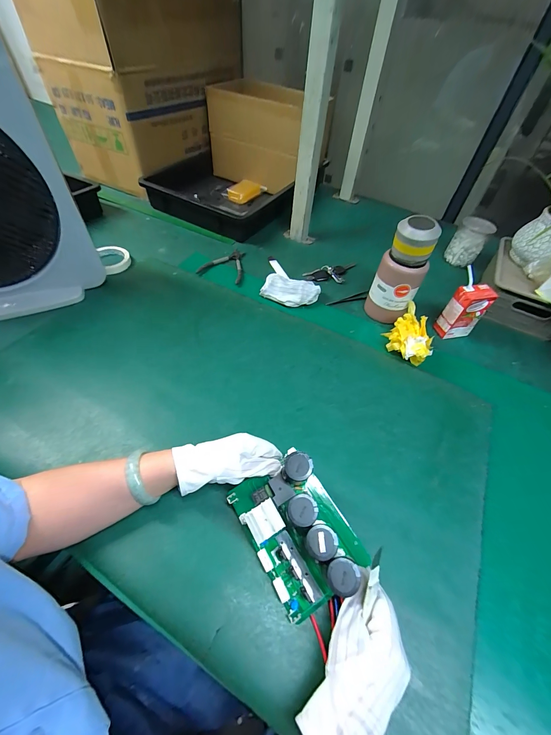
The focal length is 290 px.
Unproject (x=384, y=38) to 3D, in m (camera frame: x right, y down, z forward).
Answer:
(0.270, -0.813, 0.724)

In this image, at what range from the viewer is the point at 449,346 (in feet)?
2.031

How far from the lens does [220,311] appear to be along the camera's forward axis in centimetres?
62.5

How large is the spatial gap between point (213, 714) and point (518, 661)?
1.136 feet

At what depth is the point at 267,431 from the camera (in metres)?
0.468

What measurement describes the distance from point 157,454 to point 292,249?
0.654m

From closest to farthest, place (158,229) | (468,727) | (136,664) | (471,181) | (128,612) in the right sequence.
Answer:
1. (468,727)
2. (136,664)
3. (128,612)
4. (158,229)
5. (471,181)

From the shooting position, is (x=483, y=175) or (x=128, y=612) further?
(x=483, y=175)

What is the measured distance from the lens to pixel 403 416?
1.641ft

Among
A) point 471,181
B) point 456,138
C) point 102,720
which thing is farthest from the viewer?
point 456,138

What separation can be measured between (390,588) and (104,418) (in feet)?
1.516

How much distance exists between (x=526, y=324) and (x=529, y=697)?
2.040 feet

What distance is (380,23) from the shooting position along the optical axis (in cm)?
69.2

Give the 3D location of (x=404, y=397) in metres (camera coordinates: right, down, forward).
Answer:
(0.232, 0.055, 0.528)

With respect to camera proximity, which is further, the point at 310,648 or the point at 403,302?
the point at 403,302

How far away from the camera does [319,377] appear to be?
0.538 metres

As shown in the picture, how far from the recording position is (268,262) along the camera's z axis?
30.00 inches

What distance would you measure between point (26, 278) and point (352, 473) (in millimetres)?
683

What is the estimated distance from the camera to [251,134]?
2.849ft

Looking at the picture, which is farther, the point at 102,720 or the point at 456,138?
the point at 456,138

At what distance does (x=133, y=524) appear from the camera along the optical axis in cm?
37.4

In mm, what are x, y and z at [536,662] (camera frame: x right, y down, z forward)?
(291, 329, 326)

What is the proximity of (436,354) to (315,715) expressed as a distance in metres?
0.559
